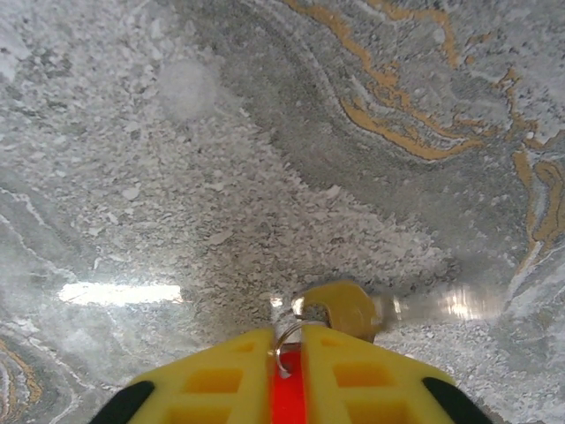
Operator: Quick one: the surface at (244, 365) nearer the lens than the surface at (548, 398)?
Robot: yes
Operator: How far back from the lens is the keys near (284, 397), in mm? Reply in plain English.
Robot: 96 mm from the camera.
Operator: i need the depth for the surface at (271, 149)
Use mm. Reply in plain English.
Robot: 78 mm from the camera.
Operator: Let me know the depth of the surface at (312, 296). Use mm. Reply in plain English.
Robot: Somewhere near 92 mm.
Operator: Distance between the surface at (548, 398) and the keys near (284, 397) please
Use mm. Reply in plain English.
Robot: I get 90 mm.
